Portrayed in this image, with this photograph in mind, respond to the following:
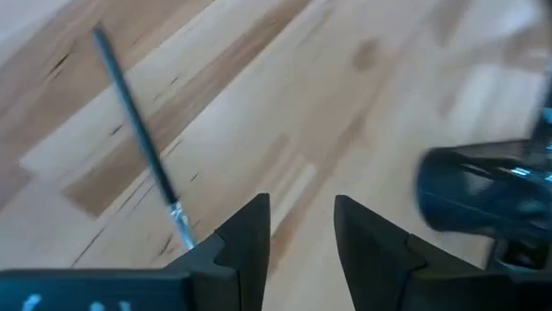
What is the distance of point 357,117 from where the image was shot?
0.25 meters

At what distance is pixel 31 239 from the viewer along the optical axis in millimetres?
142

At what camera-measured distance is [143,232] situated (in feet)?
0.54

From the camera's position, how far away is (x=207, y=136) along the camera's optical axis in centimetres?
18.7

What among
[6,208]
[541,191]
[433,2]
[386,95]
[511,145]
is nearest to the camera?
[6,208]

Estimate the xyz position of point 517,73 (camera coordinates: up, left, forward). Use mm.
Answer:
(109, -322, 391)

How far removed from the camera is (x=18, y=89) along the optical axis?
145mm

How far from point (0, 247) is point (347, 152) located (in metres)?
0.21

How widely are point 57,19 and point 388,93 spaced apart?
24.2cm

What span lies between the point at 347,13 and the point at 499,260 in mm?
292

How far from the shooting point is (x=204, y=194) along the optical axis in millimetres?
183

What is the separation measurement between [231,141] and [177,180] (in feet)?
0.14

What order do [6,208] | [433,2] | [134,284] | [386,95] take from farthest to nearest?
[433,2] > [386,95] > [6,208] > [134,284]

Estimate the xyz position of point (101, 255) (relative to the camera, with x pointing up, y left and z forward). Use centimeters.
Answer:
(-5.2, 9.0, 15.4)

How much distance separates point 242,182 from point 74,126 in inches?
3.82

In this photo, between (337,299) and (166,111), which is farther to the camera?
(337,299)

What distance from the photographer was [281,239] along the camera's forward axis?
0.670 feet

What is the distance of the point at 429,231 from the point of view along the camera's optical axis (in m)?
0.28

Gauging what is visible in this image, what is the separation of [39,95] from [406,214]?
274 mm

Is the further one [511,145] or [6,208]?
[511,145]

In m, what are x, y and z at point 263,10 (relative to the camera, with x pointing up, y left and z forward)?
(0.103, 0.009, 0.214)

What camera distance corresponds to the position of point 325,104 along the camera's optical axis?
0.23m
